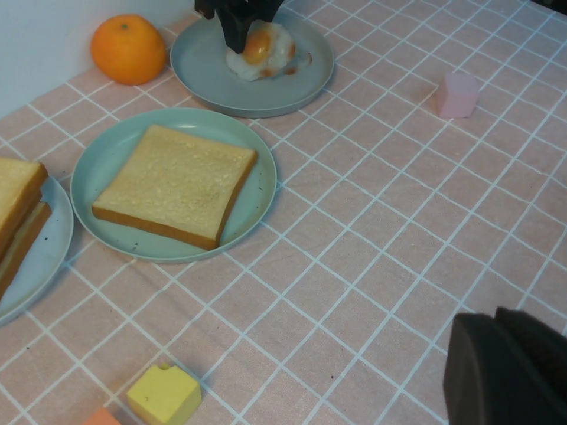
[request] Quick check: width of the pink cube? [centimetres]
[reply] About 4 cm
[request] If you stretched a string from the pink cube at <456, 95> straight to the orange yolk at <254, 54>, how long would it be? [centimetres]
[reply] About 22 cm
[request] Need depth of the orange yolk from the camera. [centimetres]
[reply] About 59 cm
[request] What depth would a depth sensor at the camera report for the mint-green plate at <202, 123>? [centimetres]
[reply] About 56 cm
